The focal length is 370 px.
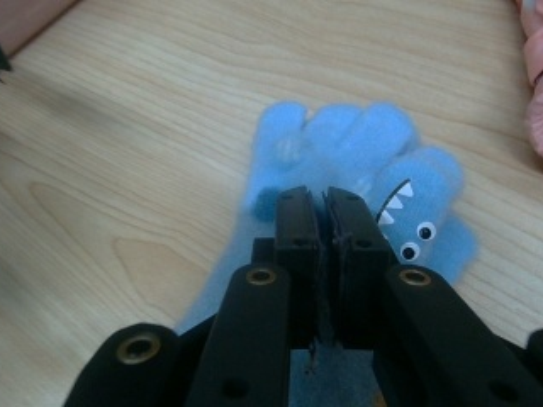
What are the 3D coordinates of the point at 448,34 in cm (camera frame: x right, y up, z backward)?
(9.2, 8.8, -18.9)

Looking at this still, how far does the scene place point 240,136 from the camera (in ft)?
0.578

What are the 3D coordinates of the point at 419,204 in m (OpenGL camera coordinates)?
(0.041, 0.000, -0.101)

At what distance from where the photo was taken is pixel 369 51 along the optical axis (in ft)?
0.626

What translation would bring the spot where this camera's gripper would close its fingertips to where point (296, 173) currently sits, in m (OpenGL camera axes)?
(-0.004, 0.018, 0.000)

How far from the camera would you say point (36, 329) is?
146mm

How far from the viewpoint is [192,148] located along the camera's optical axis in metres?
0.177

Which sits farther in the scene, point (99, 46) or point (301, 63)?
point (99, 46)

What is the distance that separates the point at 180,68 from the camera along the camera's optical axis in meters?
0.204

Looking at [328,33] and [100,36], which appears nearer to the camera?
[328,33]

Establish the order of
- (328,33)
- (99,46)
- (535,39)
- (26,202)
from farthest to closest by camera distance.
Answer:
1. (99,46)
2. (328,33)
3. (26,202)
4. (535,39)

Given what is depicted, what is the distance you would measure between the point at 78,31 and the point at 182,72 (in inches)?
3.36

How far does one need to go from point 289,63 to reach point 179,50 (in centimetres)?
6.6

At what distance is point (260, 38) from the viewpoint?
0.206m

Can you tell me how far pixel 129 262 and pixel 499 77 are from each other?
0.618 ft

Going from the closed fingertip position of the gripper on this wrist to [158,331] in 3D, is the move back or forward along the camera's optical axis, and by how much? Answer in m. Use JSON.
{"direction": "back", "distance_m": 0.053}

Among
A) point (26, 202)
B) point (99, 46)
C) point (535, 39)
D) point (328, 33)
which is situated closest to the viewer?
point (535, 39)

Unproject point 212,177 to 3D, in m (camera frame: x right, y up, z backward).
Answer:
(-0.026, 0.012, -0.168)

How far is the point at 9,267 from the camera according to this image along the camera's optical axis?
16.0cm

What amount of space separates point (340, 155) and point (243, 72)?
10.6 cm

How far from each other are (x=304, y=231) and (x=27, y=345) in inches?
5.11

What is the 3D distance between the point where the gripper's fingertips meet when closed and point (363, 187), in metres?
0.021

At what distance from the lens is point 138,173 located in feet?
0.571

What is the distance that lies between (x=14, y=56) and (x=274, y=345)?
0.260 meters

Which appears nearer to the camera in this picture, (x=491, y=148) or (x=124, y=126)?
(x=491, y=148)

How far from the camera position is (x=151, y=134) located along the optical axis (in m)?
0.184

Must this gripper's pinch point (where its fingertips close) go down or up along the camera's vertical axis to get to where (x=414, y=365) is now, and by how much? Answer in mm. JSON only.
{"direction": "down", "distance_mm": 16}
